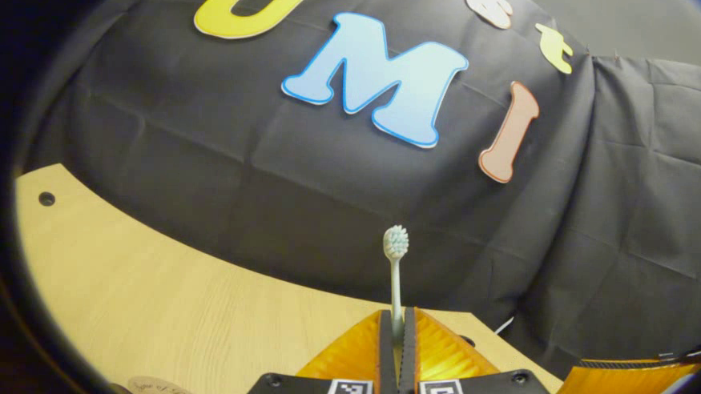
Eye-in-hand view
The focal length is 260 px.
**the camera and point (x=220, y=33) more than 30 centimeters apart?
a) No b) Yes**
b)

